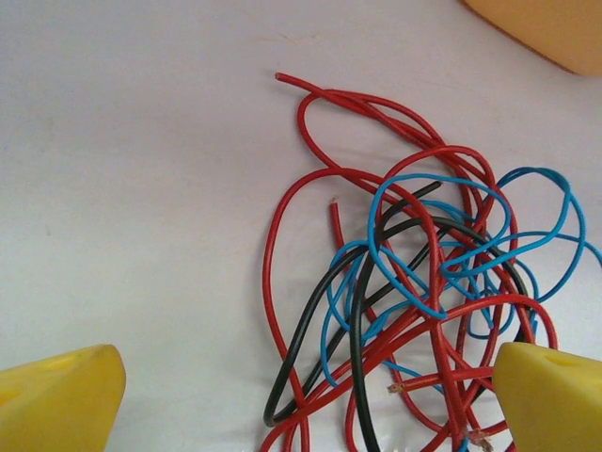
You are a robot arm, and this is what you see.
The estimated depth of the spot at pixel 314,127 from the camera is 6.3 inches.
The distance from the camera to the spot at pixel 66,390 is 2.9 inches.
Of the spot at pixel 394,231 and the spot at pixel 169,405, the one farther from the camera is the spot at pixel 394,231.
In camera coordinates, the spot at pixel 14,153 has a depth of 4.9 inches.
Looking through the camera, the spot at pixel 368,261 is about 5.3 inches away.
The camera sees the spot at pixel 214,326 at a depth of 5.4 inches.
